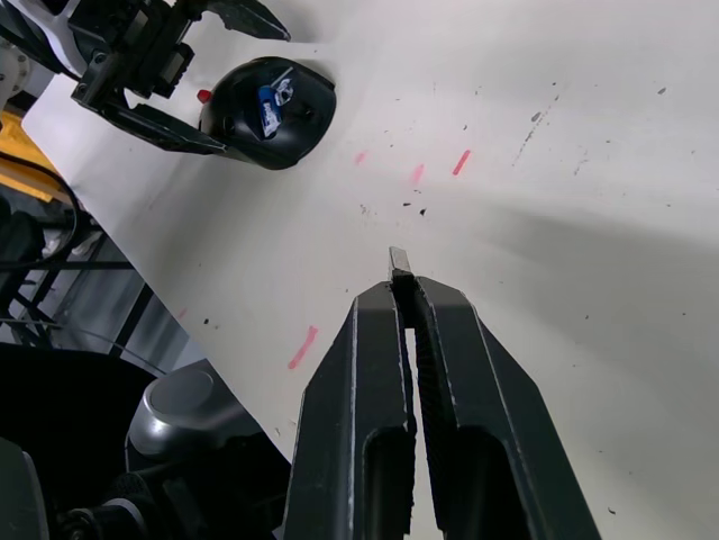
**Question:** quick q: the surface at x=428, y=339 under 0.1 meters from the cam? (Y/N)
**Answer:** Y.

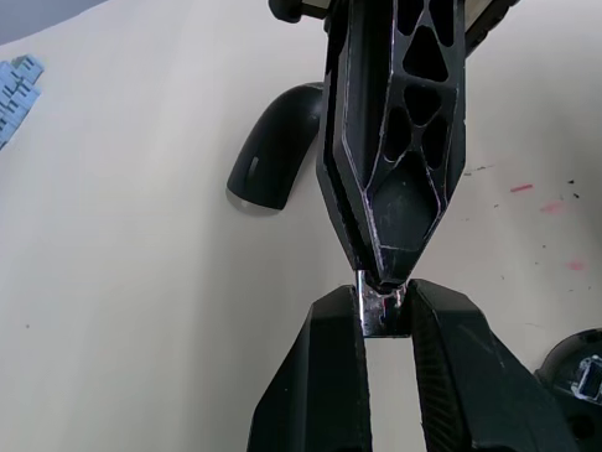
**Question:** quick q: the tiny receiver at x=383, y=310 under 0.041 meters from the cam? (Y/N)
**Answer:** N.

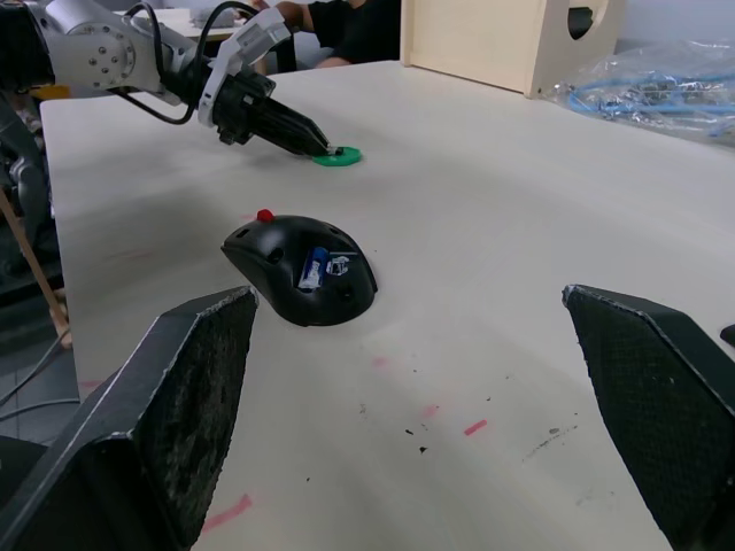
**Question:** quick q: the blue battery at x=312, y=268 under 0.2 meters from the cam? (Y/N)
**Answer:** N.

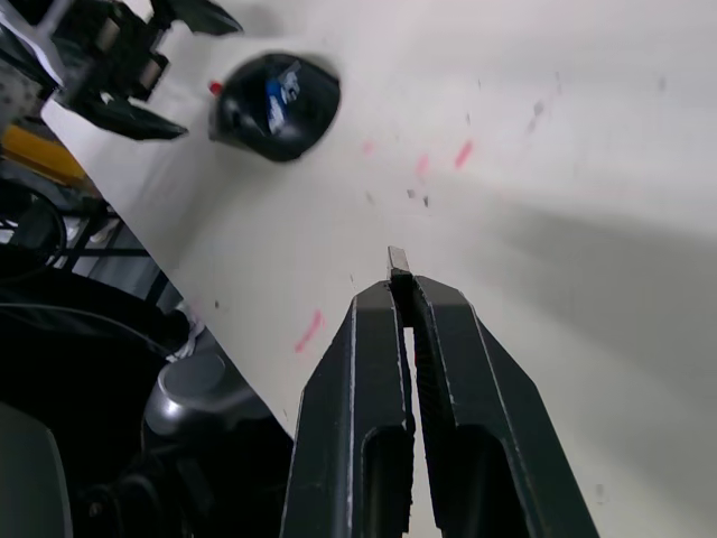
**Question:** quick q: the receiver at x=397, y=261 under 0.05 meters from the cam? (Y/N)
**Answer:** N.

